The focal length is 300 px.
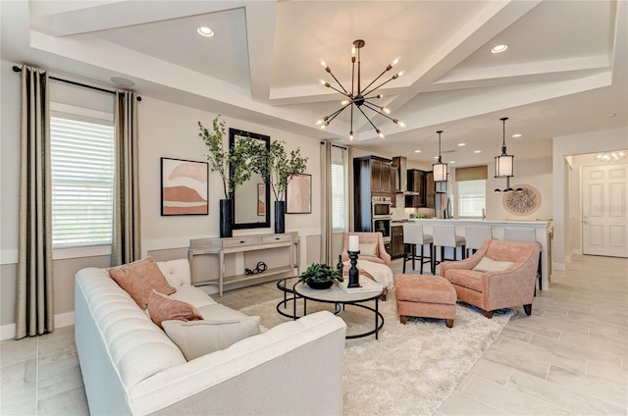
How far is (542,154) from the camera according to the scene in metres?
7.86

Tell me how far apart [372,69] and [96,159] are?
138 inches

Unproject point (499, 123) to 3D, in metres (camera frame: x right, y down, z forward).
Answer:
(3.22, -1.47, 5.12)

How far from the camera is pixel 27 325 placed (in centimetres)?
301

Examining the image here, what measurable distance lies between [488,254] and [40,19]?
5542mm

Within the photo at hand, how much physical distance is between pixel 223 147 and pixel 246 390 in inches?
160

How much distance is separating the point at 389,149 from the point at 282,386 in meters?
6.98

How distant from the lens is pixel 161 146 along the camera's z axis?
3.99 m

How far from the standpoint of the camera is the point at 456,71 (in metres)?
3.67

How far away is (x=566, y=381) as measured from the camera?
2.20 metres

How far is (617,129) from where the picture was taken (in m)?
5.45

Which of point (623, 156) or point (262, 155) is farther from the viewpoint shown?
point (623, 156)

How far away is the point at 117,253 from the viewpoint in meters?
3.48

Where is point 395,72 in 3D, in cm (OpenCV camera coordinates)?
(103, -171, 373)

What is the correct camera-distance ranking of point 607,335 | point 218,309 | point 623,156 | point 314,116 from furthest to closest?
point 623,156
point 314,116
point 607,335
point 218,309

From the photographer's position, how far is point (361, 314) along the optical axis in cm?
350

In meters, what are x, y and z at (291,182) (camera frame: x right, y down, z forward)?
(-0.42, -0.49, 5.58)

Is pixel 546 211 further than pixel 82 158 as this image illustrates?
Yes

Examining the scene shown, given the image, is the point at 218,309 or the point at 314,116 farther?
the point at 314,116

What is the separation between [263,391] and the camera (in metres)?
1.08

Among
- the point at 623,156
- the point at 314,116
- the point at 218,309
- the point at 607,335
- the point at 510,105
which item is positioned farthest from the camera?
the point at 623,156

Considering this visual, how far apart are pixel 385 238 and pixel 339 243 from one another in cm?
123

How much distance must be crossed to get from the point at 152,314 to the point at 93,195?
8.48ft
